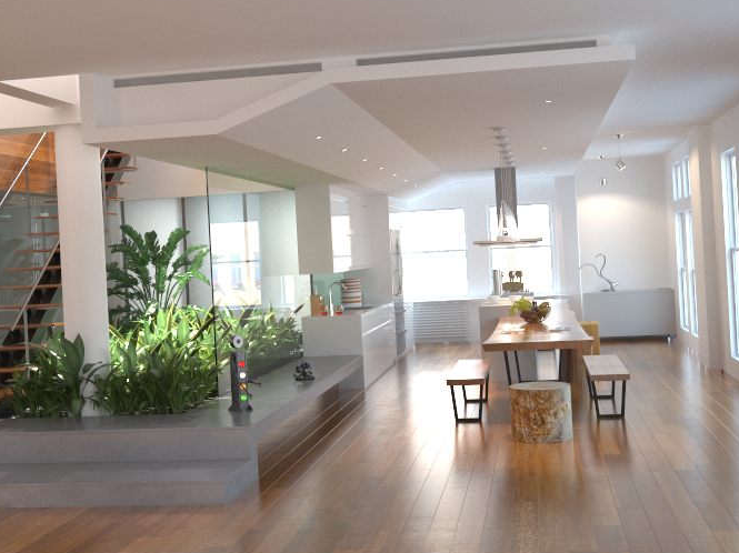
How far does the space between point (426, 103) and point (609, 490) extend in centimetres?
292

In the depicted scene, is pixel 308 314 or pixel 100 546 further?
pixel 308 314

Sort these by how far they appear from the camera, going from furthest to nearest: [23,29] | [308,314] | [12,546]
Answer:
[308,314], [12,546], [23,29]

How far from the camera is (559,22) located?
5.41 meters

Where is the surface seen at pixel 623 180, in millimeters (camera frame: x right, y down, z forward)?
(3840, -1451, 14768)

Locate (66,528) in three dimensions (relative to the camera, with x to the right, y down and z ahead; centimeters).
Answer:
(-174, 144, 572)

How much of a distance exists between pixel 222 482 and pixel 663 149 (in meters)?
9.45

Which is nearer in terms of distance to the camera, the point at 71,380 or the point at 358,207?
the point at 71,380

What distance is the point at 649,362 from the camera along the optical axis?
11777 mm

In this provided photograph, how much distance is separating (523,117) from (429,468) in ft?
9.84

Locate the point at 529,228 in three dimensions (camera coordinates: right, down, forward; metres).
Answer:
(2.56, -0.77, 15.70)

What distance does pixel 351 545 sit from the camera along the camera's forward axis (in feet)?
16.6

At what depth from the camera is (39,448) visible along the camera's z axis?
6.88m

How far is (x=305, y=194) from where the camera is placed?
10939 millimetres

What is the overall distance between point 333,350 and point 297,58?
536 centimetres

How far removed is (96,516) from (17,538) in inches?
19.6

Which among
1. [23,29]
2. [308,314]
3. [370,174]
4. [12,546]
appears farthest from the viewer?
[308,314]

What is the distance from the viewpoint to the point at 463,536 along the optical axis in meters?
5.10

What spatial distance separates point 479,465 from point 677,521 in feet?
5.87

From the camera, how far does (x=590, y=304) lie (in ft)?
47.6

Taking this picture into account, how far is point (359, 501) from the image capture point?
5947 mm

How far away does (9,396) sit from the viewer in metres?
7.73

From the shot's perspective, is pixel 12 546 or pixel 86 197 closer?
pixel 12 546
